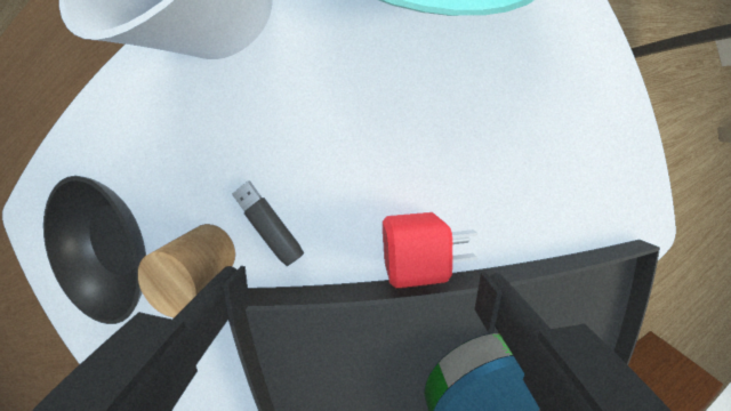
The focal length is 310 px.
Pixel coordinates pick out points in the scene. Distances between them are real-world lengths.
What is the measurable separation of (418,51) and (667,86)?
1.811 meters

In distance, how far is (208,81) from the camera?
154 mm

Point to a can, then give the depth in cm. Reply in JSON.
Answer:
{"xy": [479, 379], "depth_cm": 15.3}

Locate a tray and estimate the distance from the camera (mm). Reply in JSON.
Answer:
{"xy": [422, 333], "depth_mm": 184}

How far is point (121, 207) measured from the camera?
0.136 m

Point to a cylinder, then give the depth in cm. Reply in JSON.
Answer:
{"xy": [184, 267], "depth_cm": 11.7}

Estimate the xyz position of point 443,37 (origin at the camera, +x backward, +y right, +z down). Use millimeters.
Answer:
(-155, 44, -94)

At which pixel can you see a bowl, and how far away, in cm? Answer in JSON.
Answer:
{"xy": [94, 248], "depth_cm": 16.4}

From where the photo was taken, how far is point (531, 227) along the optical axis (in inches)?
6.99

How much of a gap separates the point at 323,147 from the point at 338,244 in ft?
0.177

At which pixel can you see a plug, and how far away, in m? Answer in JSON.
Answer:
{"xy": [420, 249], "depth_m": 0.138}

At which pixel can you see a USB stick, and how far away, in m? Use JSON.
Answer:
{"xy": [267, 224], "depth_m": 0.160}

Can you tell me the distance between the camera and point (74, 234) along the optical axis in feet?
0.505

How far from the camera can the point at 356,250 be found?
0.575 feet

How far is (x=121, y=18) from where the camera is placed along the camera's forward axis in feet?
0.312

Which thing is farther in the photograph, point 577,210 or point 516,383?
point 577,210

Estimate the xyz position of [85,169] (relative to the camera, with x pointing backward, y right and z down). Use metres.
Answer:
(-0.158, -0.197, -0.025)

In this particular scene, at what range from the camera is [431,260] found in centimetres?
13.9

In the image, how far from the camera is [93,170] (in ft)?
0.520

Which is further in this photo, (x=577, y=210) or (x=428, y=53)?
(x=577, y=210)

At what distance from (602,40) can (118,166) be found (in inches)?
13.42

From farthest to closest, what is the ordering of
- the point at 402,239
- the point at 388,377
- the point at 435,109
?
the point at 388,377
the point at 435,109
the point at 402,239

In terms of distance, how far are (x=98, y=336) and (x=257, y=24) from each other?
269 millimetres
